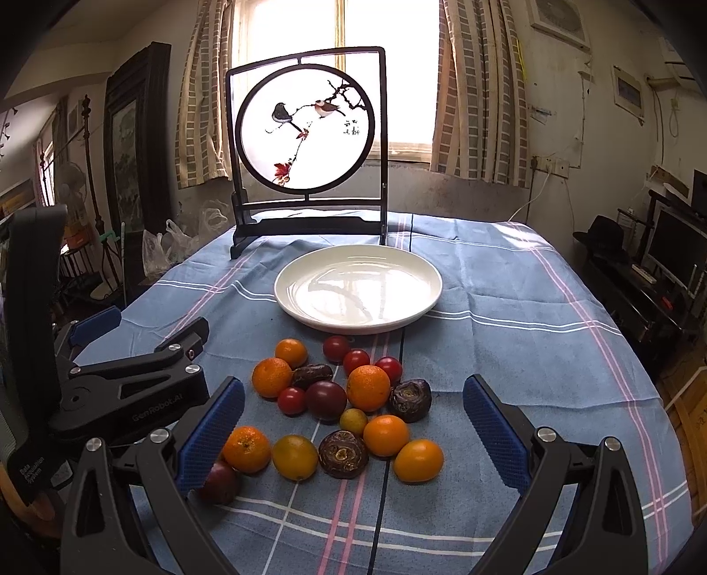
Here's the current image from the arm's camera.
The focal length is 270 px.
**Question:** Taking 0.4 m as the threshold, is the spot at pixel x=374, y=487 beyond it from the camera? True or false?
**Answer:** false

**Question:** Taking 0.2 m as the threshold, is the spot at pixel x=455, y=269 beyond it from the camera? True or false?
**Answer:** true

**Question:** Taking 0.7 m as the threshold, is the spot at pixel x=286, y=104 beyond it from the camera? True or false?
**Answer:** false

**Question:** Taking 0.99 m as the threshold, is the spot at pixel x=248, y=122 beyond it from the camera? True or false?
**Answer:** false

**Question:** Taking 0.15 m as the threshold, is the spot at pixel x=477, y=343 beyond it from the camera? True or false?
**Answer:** true

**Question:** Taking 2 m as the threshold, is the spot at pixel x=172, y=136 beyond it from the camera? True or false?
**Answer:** false

